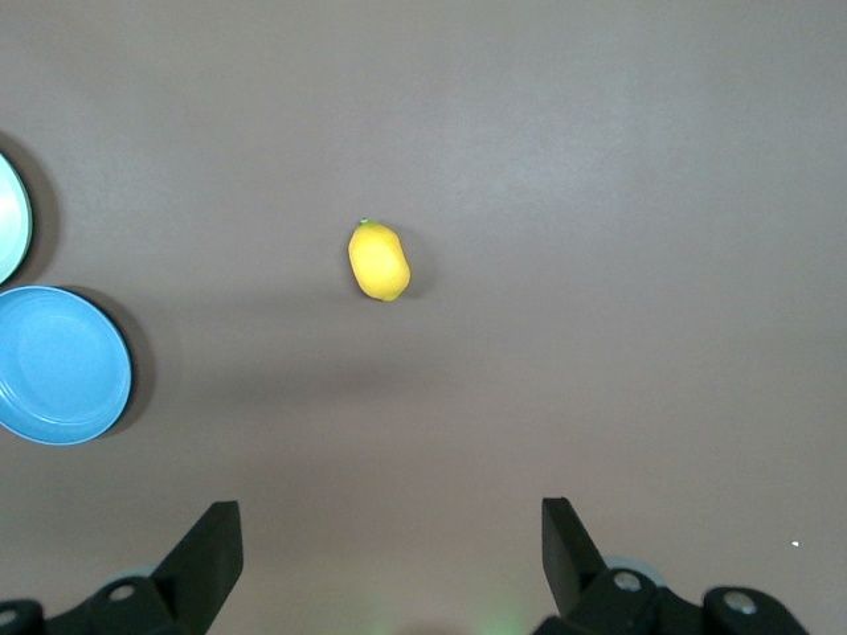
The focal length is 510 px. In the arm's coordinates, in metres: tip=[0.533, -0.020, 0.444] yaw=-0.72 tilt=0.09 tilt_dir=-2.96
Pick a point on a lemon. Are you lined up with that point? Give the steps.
Lemon: at (377, 261)
Spot straight below the gripper: (434, 301)
Error right in the picture: about -0.056 m
Error up in the picture: about 0.052 m
Picture right, in the arm's axes = (cos(yaw), sin(yaw)) = (cos(-0.72), sin(-0.72)) = (0.752, -0.659)
Picture up, in the arm's axes = (-sin(yaw), cos(yaw)) = (0.659, 0.752)
Move = error right * picture right + error up * picture up = -0.056 * (0.752, -0.659) + 0.052 * (0.659, 0.752) = (-0.008, 0.076) m
New position = tip + move = (0.533, -0.020) + (-0.008, 0.076) = (0.525, 0.056) m
Length of the move = sqrt((-0.008)^2 + 0.076^2) = 0.076 m
Lined up (within 0.02 m)? 0.076 >= 0.02, so no
